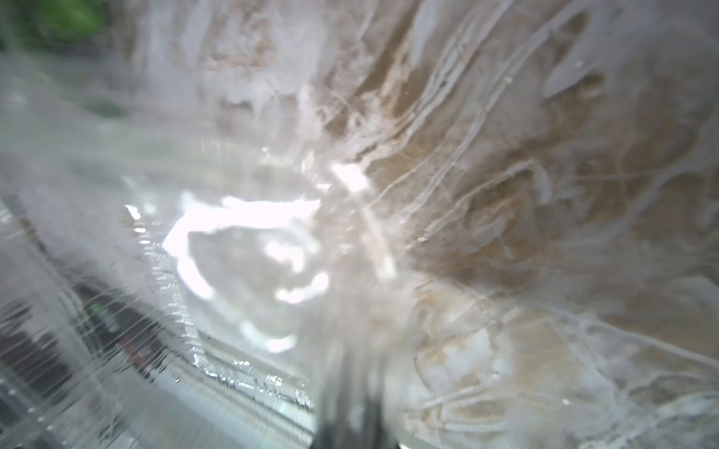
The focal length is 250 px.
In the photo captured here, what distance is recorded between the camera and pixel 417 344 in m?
0.137

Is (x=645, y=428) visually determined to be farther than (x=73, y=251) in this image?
No

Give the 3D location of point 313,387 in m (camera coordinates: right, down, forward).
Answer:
(-0.032, 0.118, 0.194)

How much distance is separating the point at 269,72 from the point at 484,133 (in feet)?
0.347

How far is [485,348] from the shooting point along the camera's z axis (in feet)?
0.394

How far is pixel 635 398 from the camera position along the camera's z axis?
0.323ft

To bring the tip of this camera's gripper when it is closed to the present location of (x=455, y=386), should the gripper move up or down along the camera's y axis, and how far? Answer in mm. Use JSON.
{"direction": "down", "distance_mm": 31}

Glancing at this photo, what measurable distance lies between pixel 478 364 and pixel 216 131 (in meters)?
0.192

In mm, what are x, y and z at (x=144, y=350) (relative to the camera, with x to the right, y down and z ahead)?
(-261, 148, 313)

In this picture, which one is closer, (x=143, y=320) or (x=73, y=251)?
(x=143, y=320)

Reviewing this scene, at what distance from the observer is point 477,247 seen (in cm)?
10.8

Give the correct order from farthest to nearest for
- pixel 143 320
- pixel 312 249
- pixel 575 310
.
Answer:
pixel 143 320, pixel 312 249, pixel 575 310

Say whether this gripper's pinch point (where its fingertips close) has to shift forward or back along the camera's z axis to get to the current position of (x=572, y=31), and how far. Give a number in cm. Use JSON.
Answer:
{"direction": "back", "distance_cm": 1.9}

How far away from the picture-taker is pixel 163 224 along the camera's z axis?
222mm

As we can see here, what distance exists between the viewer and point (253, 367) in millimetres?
225

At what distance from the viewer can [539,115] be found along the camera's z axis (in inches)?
3.38

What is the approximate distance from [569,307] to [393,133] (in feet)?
0.316

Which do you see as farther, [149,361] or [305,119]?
[149,361]

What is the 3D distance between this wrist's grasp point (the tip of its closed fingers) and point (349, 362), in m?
0.080

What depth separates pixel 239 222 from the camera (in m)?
0.175

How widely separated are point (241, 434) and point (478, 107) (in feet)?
1.180

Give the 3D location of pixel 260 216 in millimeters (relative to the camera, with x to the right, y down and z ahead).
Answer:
(-61, -4, 163)

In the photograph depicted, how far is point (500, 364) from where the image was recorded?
0.119 meters

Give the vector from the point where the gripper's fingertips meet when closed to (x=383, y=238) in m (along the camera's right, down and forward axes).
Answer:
(0.014, -0.044, 0.032)

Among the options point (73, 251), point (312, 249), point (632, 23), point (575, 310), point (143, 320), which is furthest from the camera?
point (73, 251)

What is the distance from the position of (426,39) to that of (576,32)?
4.5 centimetres
